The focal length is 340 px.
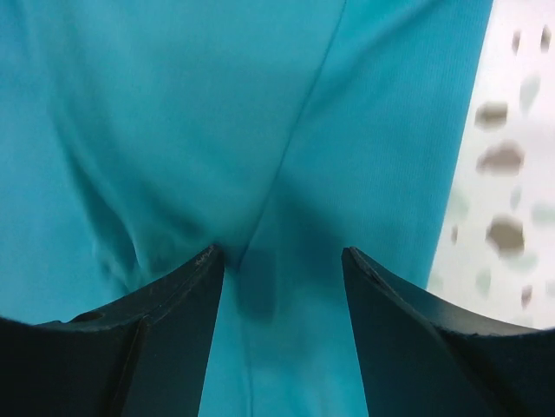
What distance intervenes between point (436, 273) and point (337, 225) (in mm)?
62

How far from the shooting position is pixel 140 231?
0.508ft

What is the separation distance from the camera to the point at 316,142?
5.69 inches

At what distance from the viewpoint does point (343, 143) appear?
14.3cm

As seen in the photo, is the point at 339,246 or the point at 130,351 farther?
the point at 339,246

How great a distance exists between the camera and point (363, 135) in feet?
0.464

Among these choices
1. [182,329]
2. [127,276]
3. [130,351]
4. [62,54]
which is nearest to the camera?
[130,351]

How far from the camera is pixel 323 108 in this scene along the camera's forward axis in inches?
5.40

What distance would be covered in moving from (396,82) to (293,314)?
0.115 meters

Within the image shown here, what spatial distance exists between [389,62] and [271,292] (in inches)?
4.49

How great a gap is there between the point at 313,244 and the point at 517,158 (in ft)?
0.336

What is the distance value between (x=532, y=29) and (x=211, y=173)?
148mm

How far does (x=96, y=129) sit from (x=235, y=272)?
86 mm

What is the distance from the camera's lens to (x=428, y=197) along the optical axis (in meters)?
0.154

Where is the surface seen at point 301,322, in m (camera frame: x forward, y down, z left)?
(0.170, 0.054, -0.008)

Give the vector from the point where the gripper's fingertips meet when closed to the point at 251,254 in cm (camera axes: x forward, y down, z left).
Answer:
(1.1, 0.1, 1.4)

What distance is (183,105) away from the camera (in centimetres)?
13.7

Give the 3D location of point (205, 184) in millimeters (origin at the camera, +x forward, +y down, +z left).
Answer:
(146, -12, 34)

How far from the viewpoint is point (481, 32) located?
0.437ft

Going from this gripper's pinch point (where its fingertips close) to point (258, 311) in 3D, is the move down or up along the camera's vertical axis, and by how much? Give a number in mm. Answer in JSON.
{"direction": "down", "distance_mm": 30}

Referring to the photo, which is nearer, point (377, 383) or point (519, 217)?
point (377, 383)

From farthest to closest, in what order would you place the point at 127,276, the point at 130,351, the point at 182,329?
the point at 127,276 > the point at 182,329 > the point at 130,351

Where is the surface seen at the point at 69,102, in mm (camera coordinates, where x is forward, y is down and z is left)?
(138, -46, 88)

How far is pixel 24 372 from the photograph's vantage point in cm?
4.2

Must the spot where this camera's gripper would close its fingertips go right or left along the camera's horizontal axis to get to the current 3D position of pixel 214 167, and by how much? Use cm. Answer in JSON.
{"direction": "left", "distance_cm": 2.8}

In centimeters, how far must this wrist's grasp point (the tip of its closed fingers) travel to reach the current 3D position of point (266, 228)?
1.5
